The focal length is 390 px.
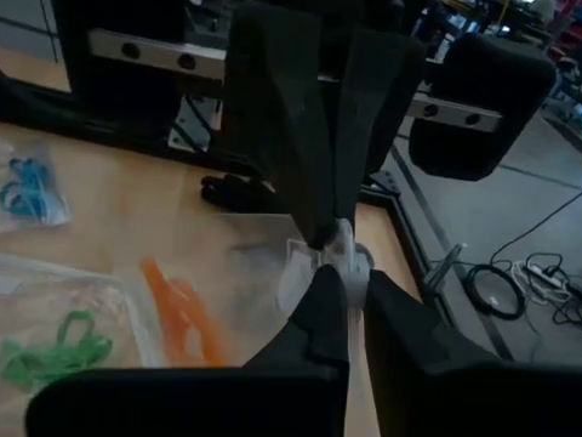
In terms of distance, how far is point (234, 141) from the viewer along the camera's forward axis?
159mm

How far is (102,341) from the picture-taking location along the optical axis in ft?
1.024

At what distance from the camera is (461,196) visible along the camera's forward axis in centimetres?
236.3

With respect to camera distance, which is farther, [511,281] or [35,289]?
[511,281]

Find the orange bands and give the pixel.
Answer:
[182,318]

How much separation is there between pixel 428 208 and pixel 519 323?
2.458ft

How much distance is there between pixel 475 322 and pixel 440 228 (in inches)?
22.77

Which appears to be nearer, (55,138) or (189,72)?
(189,72)

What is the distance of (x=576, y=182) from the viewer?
125.14 inches

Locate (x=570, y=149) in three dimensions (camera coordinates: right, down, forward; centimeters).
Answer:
(287.1, -70.5, 387.7)

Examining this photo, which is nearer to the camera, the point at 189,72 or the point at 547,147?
the point at 189,72

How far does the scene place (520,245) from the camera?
211.9 cm

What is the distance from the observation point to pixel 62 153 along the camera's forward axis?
0.465 metres

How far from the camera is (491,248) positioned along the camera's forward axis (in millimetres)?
2009

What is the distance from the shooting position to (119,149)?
504 mm

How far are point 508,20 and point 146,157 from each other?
153.09 inches

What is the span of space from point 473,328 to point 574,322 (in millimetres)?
626

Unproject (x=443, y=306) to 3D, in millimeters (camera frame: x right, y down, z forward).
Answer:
(177, 102, 448)
